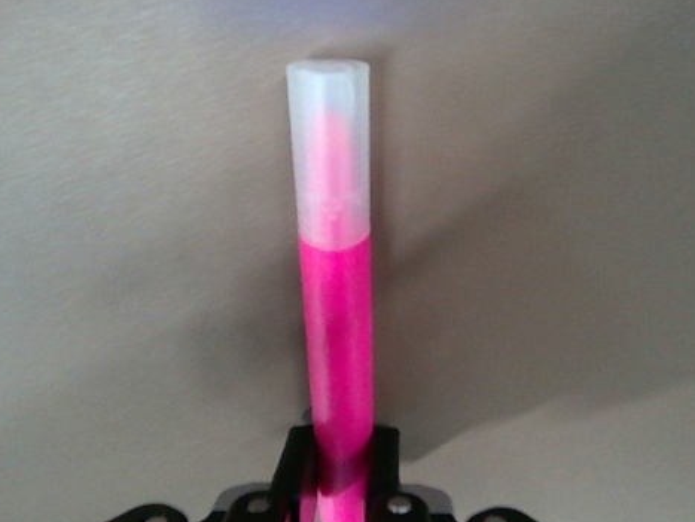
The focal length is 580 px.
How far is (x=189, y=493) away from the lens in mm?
176

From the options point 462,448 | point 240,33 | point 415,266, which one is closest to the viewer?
point 240,33

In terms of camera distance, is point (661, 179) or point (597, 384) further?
point (597, 384)

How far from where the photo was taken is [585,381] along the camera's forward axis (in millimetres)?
150

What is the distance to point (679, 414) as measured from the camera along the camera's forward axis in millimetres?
153

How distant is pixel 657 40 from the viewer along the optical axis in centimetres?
11.1

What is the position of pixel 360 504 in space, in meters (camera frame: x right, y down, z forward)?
(0.004, 0.063, 0.150)

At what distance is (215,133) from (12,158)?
0.05m

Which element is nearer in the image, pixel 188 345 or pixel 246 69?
pixel 246 69

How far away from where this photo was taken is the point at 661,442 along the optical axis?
0.519 feet

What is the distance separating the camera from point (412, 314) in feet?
0.47

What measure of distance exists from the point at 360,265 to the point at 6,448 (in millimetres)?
124

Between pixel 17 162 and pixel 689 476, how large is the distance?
197 mm

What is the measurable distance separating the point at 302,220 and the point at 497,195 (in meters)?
0.04

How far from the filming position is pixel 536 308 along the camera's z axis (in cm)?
14.1

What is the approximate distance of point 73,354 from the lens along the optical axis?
0.509 ft

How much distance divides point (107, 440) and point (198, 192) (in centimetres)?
8.3

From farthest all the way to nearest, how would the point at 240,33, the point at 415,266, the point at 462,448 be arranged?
the point at 462,448
the point at 415,266
the point at 240,33

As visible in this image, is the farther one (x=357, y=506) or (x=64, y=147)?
(x=357, y=506)

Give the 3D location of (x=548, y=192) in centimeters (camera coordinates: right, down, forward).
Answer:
(4.5, -1.5, 12.7)

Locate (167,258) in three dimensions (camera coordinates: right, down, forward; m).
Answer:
(-0.043, -0.001, 0.140)

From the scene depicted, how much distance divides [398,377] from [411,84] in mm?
76

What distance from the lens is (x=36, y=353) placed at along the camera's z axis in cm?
15.6
